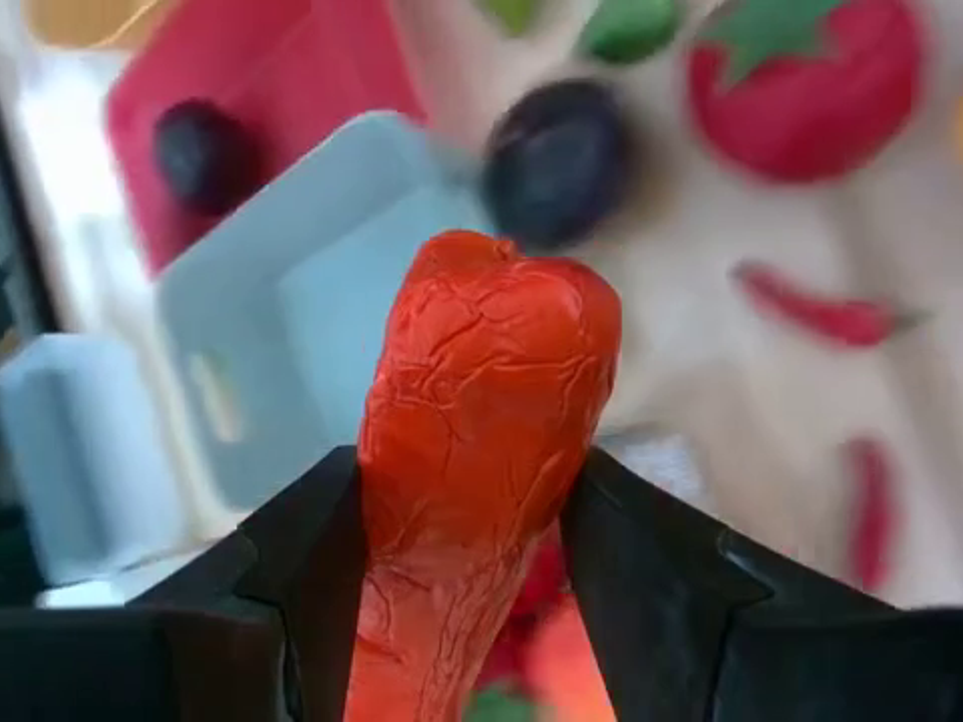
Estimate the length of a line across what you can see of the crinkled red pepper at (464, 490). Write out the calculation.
Real size: about 3.0 cm
Edge pixels: (357, 462), (559, 516)
Size in the image = sqrt((559 - 357)^2 + (516 - 462)^2) = 209 px
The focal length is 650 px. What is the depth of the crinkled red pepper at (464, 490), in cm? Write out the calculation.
Distance = focal length * real size / size in the image = 650 * 3.0 / 209 = 9.3 cm
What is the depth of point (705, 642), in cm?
6.2
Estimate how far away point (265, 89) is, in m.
0.397
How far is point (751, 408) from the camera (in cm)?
25.9
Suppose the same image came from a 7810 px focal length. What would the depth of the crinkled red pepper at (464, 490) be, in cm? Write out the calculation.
Distance = focal length * real size / size in the image = 7810 * 3.0 / 209 = 112.1 cm
